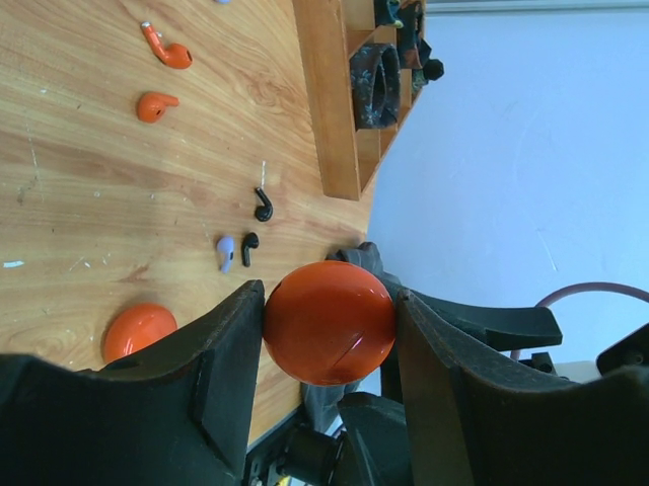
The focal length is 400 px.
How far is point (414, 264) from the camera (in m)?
0.787
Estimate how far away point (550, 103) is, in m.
0.709
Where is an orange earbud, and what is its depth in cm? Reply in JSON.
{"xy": [174, 56], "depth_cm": 24.0}
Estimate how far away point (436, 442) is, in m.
0.082
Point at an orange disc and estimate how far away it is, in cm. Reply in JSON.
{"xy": [330, 326], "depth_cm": 13.6}
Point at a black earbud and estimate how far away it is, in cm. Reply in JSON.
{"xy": [250, 240], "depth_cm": 36.0}
